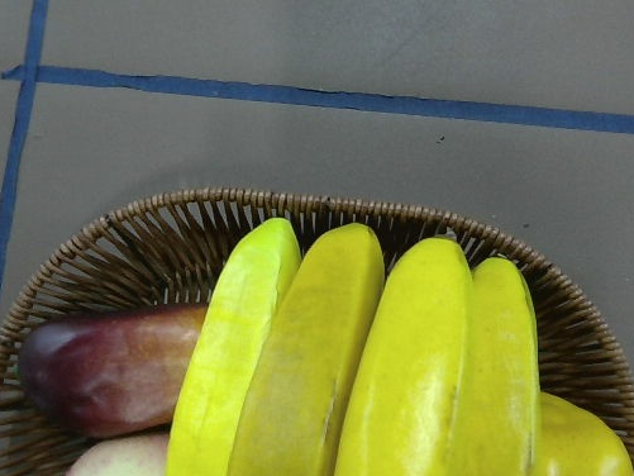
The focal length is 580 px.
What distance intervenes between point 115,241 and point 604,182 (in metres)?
0.257

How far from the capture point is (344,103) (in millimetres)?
326

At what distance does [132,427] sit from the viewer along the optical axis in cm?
26.6

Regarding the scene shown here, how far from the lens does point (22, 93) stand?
342 mm

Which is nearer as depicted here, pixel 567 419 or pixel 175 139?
pixel 567 419

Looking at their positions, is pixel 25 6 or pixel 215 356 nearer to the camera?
pixel 215 356

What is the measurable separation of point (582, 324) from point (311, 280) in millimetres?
132

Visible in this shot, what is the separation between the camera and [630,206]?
31.1cm

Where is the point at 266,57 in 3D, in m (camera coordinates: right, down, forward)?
(-0.029, -0.103, 0.331)

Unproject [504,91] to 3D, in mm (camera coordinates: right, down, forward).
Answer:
(103, -80, 320)

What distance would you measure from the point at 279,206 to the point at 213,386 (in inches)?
3.60

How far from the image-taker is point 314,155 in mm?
326

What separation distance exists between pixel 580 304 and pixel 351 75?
0.169m

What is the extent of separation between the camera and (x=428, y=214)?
0.274 metres

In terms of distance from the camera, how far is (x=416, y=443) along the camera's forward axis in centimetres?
18.6

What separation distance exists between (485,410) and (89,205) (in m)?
0.241

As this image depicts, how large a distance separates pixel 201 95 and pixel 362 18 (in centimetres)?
10.1

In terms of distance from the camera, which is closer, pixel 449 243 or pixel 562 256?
pixel 449 243

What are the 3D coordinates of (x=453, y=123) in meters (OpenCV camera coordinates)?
(0.075, -0.063, 0.321)

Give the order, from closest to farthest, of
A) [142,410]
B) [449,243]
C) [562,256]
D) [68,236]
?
[449,243] → [142,410] → [562,256] → [68,236]

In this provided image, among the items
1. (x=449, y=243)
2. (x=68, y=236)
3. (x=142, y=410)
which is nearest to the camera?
(x=449, y=243)

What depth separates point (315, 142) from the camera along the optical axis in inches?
12.85

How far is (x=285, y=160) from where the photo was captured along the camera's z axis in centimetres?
32.7
